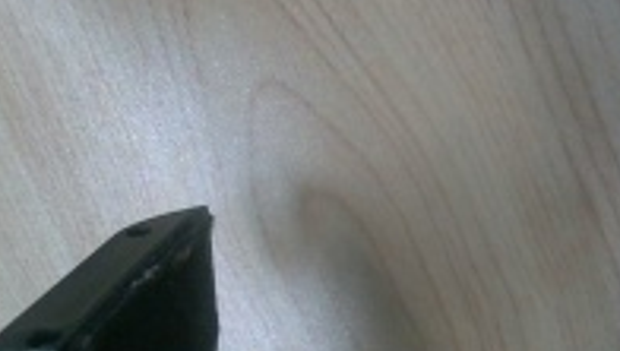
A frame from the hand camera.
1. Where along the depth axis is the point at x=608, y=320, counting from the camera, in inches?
4.9 in.
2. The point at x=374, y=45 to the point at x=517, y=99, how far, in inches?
1.1 in.
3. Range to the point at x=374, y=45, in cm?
12.9 cm.
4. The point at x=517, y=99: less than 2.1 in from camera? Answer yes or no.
No.
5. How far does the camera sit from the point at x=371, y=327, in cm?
13.1 cm.
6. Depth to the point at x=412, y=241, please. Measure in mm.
130 mm.
